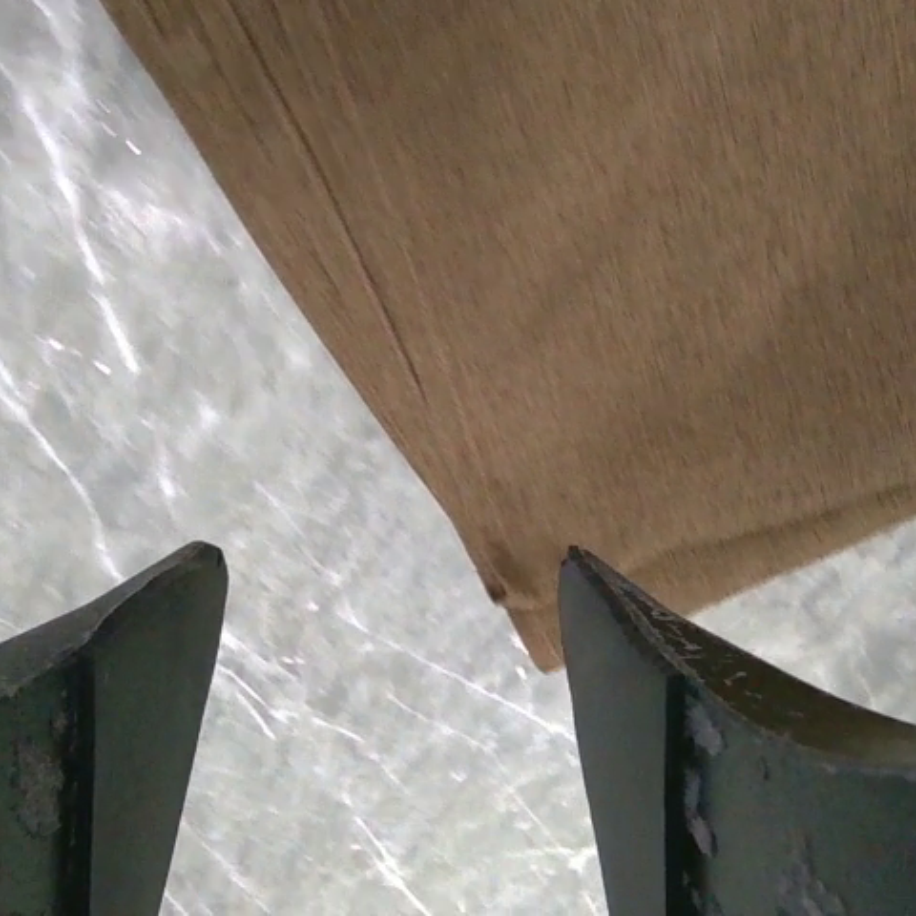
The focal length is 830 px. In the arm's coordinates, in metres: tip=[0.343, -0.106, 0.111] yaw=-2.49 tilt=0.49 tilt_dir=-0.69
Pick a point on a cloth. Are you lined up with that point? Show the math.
Cloth: pixel (741, 266)
Where the gripper would land: (445, 382)
Offset right in the image ~ 0.079 m
Offset up in the image ~ 0.037 m
Image right, in the arm's axes = (cos(yaw), sin(yaw)) = (cos(-2.49), sin(-2.49)) = (-0.795, -0.606)
Image up, in the arm's axes = (-sin(yaw), cos(yaw)) = (0.606, -0.795)
Move = offset right * image right + offset up * image up = 0.079 * (-0.795, -0.606) + 0.037 * (0.606, -0.795) = (-0.040, -0.077) m
Target = tip + move = (0.343, -0.106) + (-0.040, -0.077) = (0.303, -0.183) m
Length of the move = sqrt((-0.040)**2 + (-0.077)**2) = 0.087 m
Lined up (within 0.02 m)? 0.087 >= 0.02, so no
